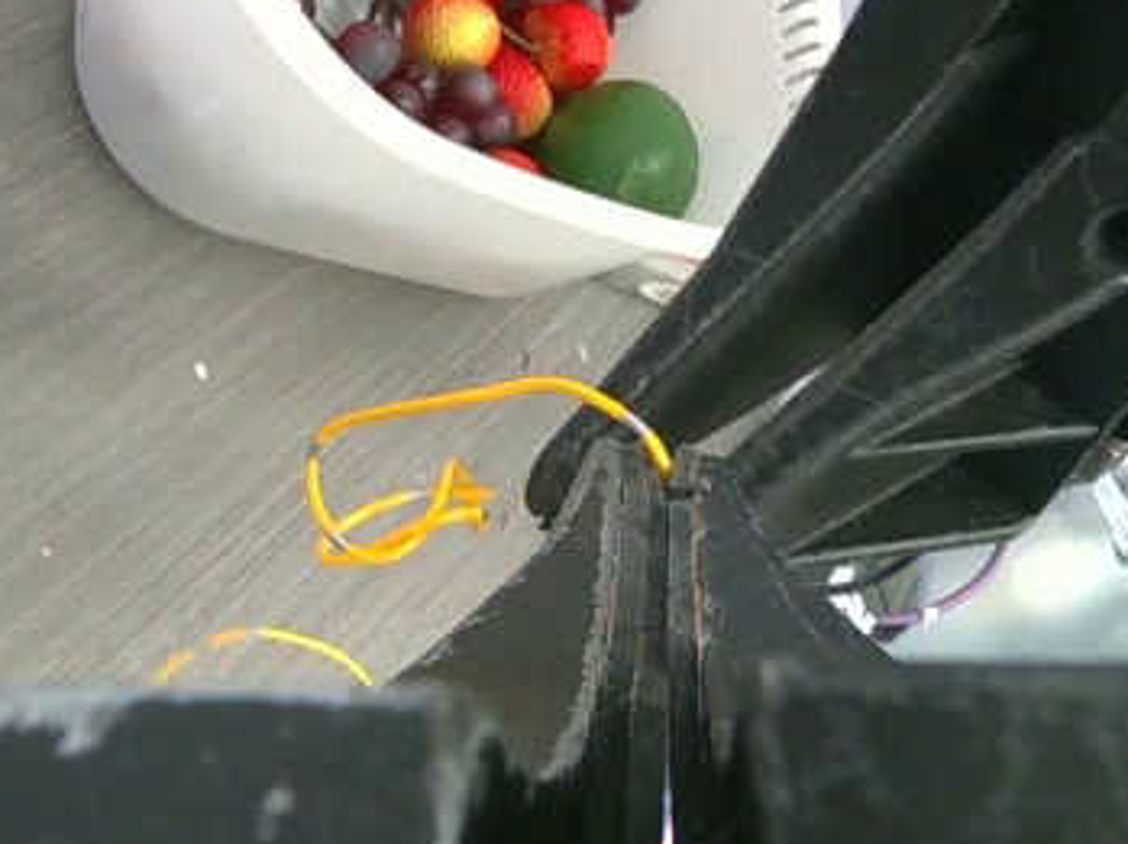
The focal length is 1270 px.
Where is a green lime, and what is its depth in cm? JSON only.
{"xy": [625, 143], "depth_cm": 49.7}
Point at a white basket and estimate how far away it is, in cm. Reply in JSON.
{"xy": [214, 88], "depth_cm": 36.8}
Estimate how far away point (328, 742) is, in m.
0.033
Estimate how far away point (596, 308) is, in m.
0.597
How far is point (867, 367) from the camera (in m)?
0.166
